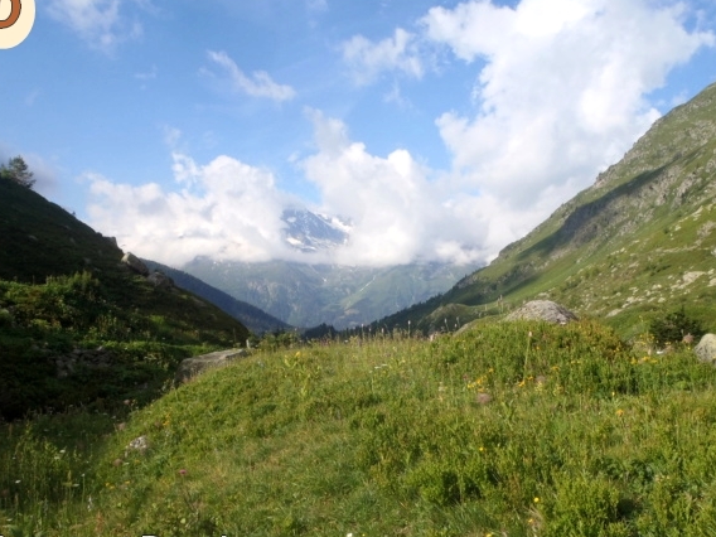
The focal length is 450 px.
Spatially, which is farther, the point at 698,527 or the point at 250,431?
the point at 250,431

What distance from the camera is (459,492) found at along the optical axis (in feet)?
17.6

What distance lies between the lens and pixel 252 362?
564 inches

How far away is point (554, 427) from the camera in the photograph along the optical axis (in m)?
6.42

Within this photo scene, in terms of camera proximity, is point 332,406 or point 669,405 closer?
point 669,405

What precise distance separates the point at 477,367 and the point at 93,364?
16173 mm

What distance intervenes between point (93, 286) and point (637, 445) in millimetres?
31775

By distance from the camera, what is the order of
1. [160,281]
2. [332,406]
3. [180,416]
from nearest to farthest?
[332,406], [180,416], [160,281]

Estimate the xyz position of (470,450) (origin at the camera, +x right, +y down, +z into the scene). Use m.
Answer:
(1.52, 2.45, 6.04)

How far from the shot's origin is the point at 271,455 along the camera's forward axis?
810 centimetres

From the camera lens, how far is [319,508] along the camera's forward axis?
6038 mm

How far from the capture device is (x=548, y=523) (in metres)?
4.37

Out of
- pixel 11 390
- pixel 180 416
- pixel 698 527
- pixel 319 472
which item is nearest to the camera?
pixel 698 527

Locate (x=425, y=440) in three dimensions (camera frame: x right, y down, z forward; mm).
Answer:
(1002, 2555, 6680)

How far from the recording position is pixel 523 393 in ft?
26.5

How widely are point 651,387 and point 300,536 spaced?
650 centimetres

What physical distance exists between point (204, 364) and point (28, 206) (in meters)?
77.6

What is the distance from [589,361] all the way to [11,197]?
94.6 metres

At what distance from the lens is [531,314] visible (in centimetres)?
1476

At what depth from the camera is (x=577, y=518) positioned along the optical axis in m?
4.35

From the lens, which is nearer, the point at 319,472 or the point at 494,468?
the point at 494,468

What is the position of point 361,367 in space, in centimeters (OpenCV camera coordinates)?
(9, 254, 1158)

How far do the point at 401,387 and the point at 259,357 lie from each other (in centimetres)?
678
